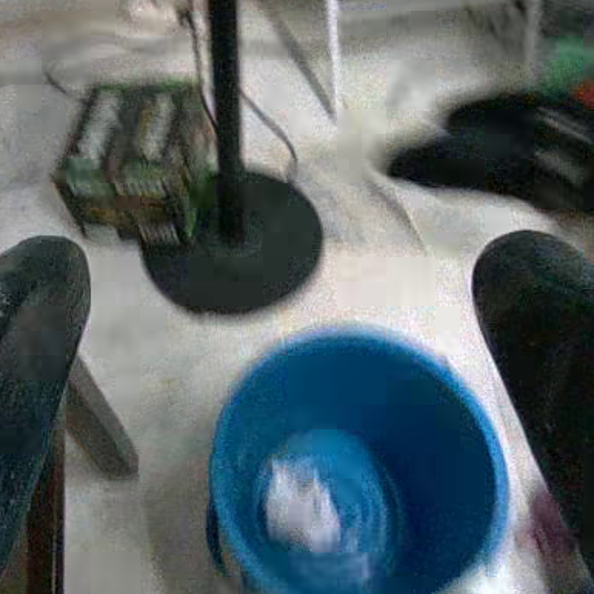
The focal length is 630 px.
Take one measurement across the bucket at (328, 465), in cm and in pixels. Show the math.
Actual size: about 26.9 cm
Opposite edges: (210, 465), (503, 465)
Size in the image = 503 - 210 = 293 px
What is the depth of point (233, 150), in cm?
82.9
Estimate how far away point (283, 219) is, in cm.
98.8
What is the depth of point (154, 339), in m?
0.90
